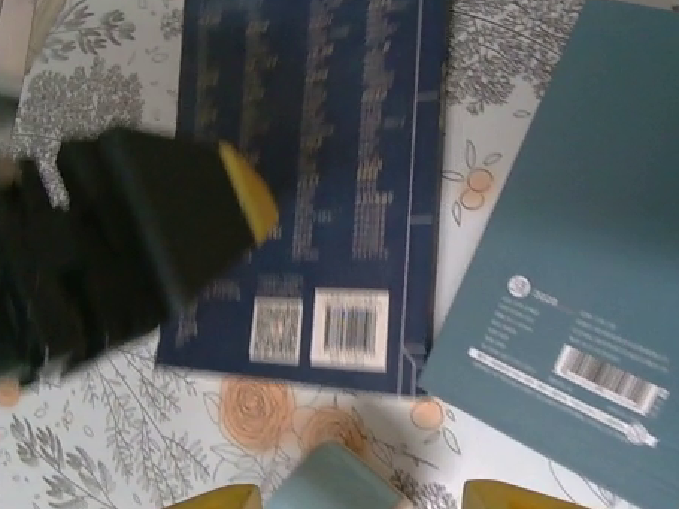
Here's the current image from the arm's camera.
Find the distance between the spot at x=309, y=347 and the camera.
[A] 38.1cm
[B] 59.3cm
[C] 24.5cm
C
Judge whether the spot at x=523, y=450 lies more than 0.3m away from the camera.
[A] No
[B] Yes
A
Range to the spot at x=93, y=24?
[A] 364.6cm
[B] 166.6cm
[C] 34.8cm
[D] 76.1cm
C
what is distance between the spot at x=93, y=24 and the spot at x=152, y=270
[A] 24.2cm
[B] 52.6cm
A
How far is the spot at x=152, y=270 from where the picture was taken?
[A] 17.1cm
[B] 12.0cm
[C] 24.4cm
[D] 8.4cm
A
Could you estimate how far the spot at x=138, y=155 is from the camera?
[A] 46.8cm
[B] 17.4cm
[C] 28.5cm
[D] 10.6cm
B
